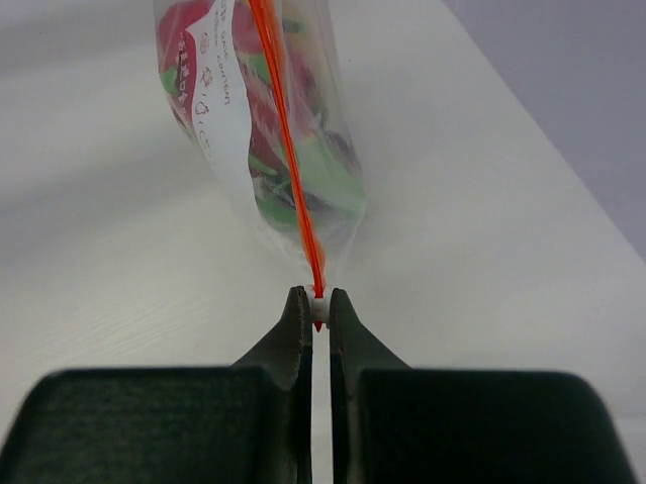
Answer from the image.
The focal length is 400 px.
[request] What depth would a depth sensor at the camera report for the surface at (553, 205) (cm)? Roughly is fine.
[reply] Around 46 cm
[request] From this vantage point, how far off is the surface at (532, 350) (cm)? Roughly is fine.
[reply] Around 39 cm
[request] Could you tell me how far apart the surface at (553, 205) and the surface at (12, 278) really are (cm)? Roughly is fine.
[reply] Around 58 cm
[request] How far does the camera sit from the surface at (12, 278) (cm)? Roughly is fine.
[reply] Around 37 cm
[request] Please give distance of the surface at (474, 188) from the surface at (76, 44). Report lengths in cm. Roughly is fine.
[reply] Around 51 cm
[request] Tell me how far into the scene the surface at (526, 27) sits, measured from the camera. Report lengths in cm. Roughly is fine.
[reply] Around 48 cm
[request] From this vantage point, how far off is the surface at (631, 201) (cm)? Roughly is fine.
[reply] Around 43 cm
